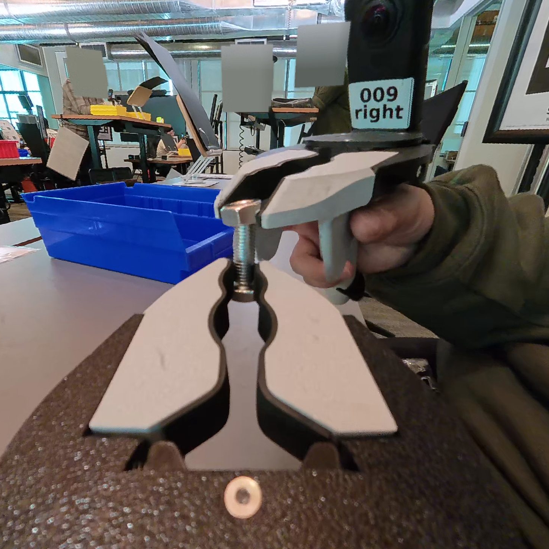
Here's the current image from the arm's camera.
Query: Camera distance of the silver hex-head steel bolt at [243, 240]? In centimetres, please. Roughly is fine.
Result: 12
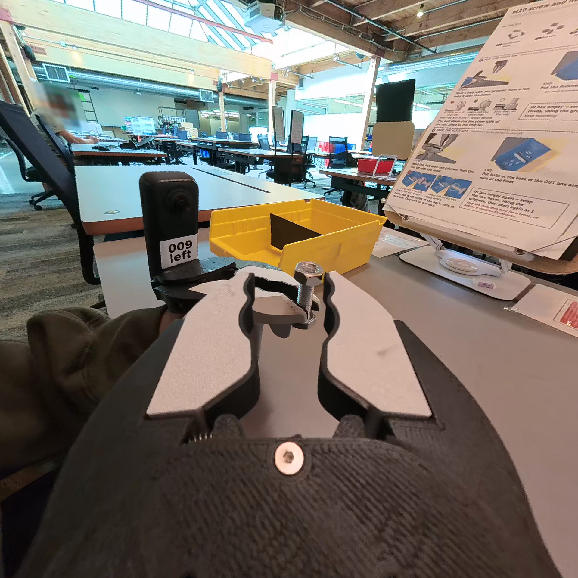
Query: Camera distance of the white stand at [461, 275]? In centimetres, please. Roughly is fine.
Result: 51
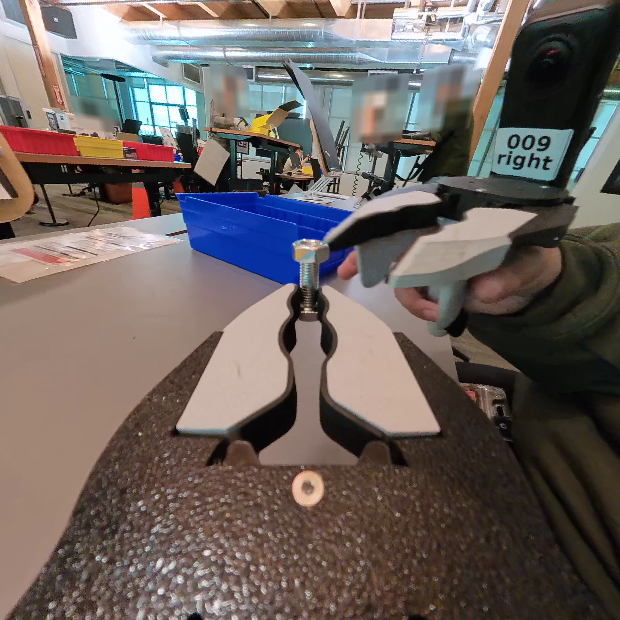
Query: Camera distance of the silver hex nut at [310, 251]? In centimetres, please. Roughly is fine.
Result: 12
